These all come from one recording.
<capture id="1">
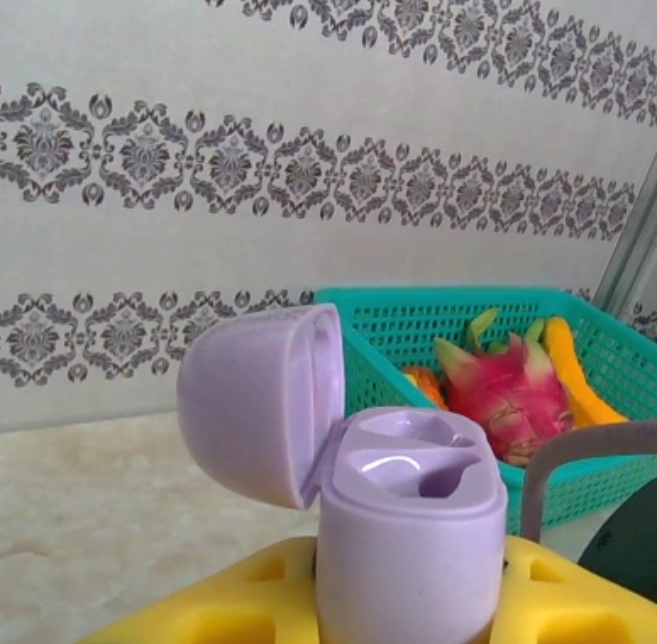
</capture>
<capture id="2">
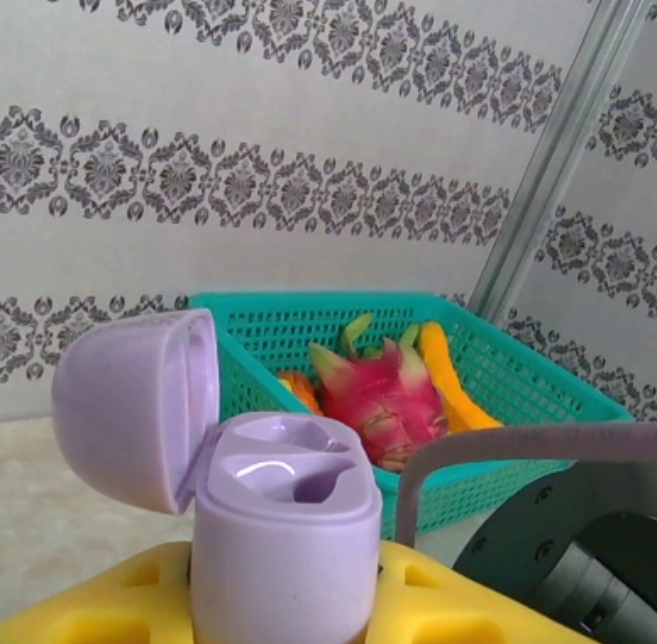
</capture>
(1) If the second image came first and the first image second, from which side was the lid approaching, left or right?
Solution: Left
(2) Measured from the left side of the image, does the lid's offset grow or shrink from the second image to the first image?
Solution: Grow
